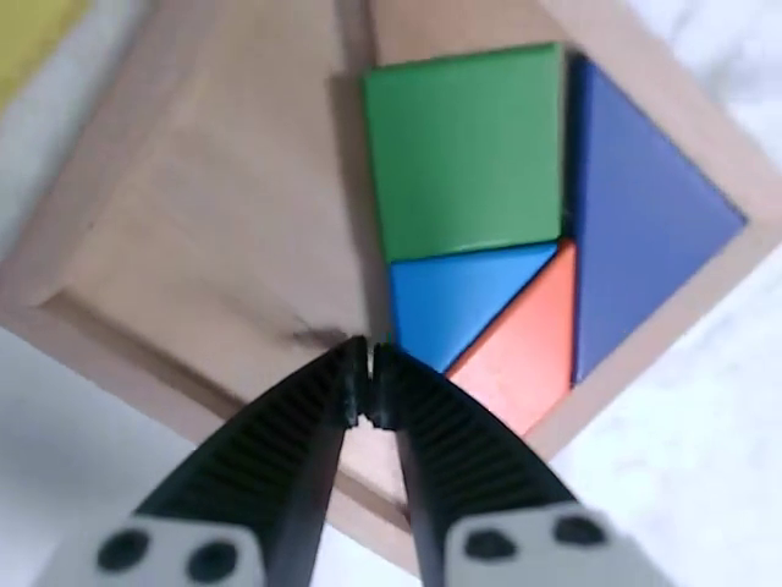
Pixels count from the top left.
From the image, the width of the green square is estimated at 35 millimeters.
